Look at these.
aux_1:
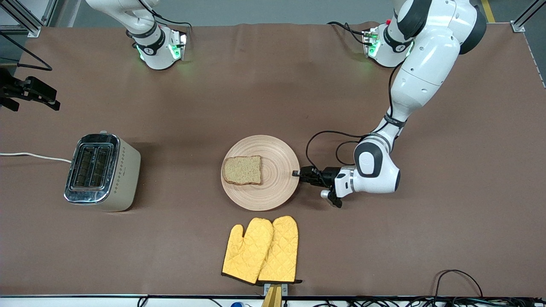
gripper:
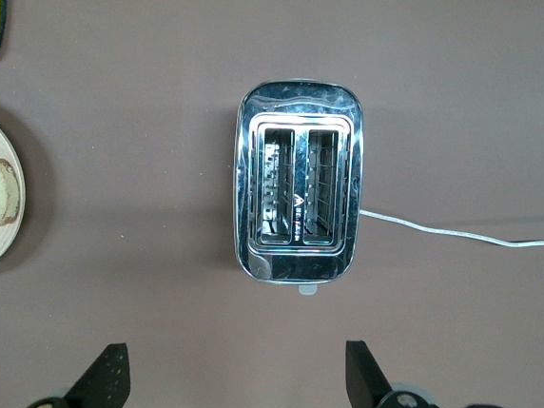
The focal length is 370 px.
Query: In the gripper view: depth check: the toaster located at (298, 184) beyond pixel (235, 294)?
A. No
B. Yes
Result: A
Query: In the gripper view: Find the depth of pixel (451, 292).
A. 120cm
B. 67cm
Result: B
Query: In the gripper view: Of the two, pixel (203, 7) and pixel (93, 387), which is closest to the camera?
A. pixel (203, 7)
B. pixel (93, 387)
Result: B
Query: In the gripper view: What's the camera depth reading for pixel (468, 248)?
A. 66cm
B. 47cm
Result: A
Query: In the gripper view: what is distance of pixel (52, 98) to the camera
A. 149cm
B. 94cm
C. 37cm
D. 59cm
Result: D
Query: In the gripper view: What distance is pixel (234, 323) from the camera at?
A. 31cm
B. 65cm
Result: B
